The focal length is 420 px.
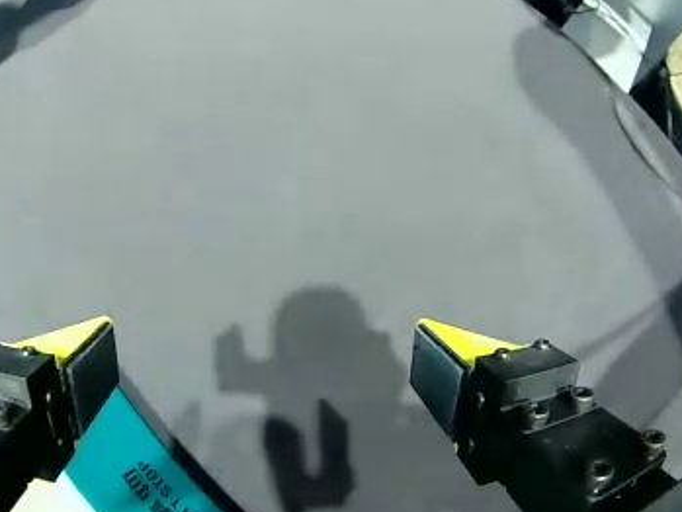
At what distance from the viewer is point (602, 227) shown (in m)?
0.364

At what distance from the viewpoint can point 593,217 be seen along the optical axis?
364mm

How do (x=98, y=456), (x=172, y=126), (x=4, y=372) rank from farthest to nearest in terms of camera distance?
(x=172, y=126) → (x=98, y=456) → (x=4, y=372)

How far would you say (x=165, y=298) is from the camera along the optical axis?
0.988 ft

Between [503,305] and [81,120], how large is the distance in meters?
0.421

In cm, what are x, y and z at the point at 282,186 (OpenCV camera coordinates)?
(-4.8, -5.7, 33.4)

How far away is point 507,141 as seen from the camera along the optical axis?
1.215ft

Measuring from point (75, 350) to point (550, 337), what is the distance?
14.01 inches

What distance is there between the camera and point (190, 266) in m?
0.309

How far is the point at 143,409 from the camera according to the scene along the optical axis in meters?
0.279

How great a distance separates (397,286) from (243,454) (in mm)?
176

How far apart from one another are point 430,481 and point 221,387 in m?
0.182

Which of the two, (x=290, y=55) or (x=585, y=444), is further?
(x=290, y=55)

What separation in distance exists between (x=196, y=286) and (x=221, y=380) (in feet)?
0.248

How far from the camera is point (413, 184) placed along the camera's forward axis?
1.142 feet

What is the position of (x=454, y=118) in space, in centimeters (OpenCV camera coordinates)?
(11.1, -12.6, 36.9)

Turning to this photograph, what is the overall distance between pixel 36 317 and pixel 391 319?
295 millimetres

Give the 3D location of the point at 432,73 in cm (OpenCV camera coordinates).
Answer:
(9.7, -17.8, 37.8)

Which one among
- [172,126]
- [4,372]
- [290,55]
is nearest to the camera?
[4,372]

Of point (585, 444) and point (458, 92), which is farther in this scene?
point (458, 92)

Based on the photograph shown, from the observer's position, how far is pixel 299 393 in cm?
29.9

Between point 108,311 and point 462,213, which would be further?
point 462,213

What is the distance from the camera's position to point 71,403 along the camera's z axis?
78 mm
